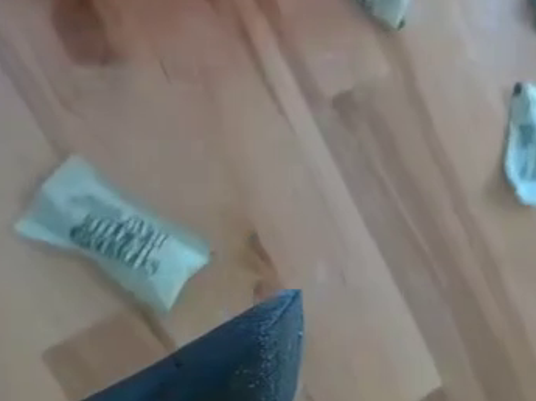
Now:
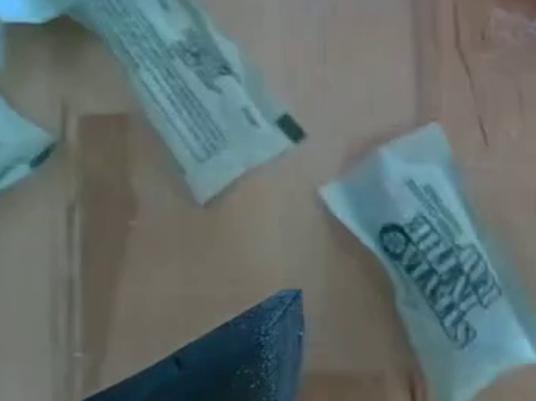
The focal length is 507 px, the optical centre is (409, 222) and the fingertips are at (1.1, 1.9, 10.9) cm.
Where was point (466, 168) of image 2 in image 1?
[106, 173]
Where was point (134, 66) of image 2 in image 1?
out of view
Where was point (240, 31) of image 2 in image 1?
out of view
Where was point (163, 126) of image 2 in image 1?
out of view
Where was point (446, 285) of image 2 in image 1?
[126, 246]
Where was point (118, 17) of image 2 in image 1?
out of view
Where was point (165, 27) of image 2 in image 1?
out of view
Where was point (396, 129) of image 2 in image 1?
[48, 167]
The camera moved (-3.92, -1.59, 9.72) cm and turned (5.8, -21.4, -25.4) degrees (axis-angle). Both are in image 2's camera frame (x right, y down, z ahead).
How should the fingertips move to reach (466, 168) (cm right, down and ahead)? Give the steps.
Same point in image 1: (106, 173)
Lens distortion: small
Without the rotation = (106, 173) rotated by (-5.8, 21.4, 25.4) degrees = (353, 156)
Parallax in x = 353 − 466 = -113 px
Pixels from centre = 353 − 409 = -56 px
Depth = (focal length × move right − pixels from centre × move ahead) / parallax = (507 × (-3.92) − (-56) × 9.72) / (-113) = (-1987.44 − (-544.32)) / (-113) = -1443.12 / (-113) = 12.8 cm
Right of the camera = (x − centre x) × depth / focal length = (466 − 409) × 12.8 / 507 = 1.4 cm
Down from the camera = (y − centre y) × depth / focal length = (168 − 222) × 12.8 / 507 = -1.4 cm
Offset = (right, down, depth) − fingertips = (1.4, -1.4, 12.8) − (1.1, 1.9, 10.9) = (0.3, -3.3, 1.9) cm
Is that point where the fingertips would close? no
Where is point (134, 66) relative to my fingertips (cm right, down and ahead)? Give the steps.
Same point in image 1: out of view, so can't triangulate
Depth by eye ≈ 11.4 cm
Right of the camera = (x − centre x) × depth / focal length = (134 − 409) × 11.4 / 507 = -6.2 cm
Down from the camera = (y − centre y) × depth / focal length = (66 − 222) × 11.4 / 507 = -3.5 cm
Offset = (right, down, depth) − fingertips = (-6.2, -3.5, 11.4) − (1.1, 1.9, 10.9) = (-7.3, -5.4, 0.5) cm
Is that point where the fingertips would close? no
